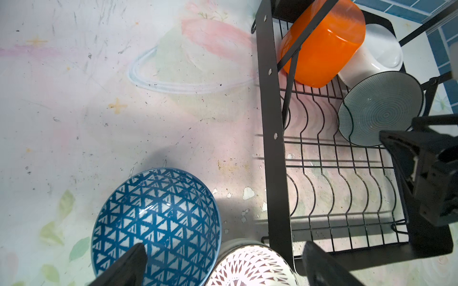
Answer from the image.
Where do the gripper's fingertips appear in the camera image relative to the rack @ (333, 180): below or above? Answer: In the camera image, the gripper's fingertips are below the rack @ (333, 180).
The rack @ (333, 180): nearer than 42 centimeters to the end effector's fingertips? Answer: Yes
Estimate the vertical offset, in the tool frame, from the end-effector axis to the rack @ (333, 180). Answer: It's 8.3 centimeters down.
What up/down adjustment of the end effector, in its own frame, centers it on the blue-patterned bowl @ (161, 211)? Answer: Go 6.2 centimeters down.
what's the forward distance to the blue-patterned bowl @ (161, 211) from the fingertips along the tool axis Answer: Around 8.4 centimeters to go.
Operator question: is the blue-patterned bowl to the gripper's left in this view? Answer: Yes
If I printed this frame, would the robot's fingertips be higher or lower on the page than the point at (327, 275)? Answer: In the frame, the robot's fingertips appear higher than the point at (327, 275).
